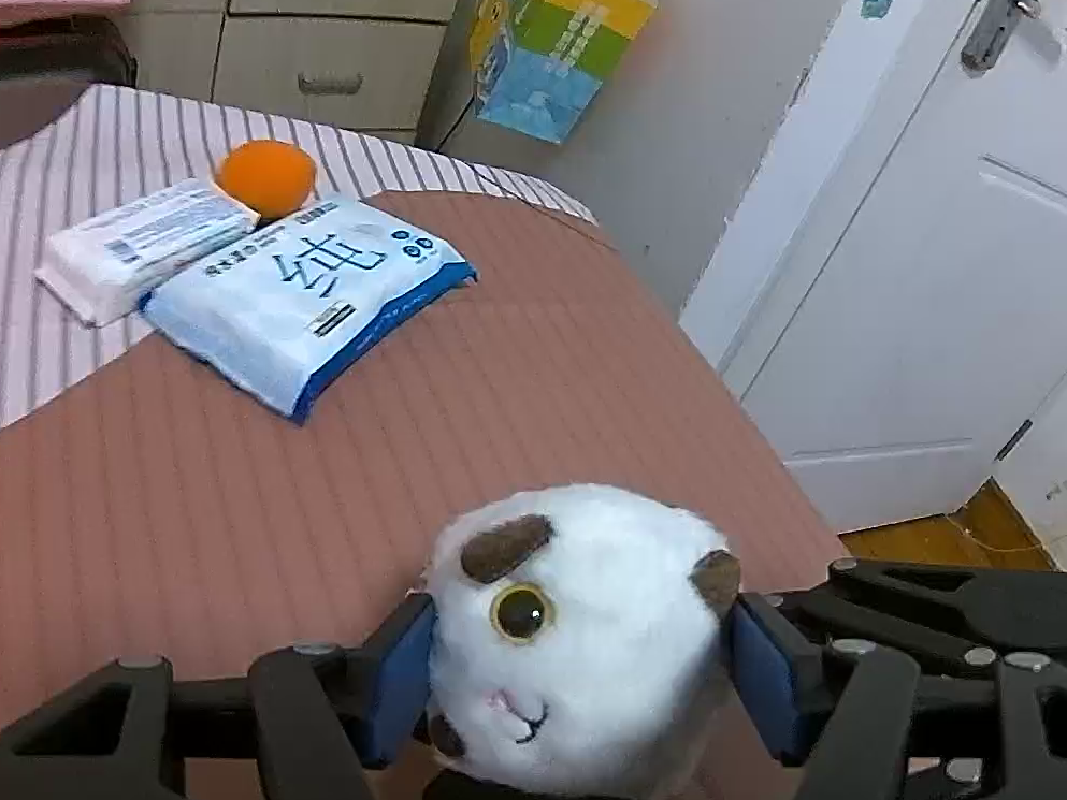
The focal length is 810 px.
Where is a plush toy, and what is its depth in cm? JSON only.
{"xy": [577, 674], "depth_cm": 13.6}
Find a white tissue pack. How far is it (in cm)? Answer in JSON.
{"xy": [278, 311], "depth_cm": 27.4}
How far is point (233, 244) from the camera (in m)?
0.295
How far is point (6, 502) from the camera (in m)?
0.197
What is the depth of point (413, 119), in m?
1.180
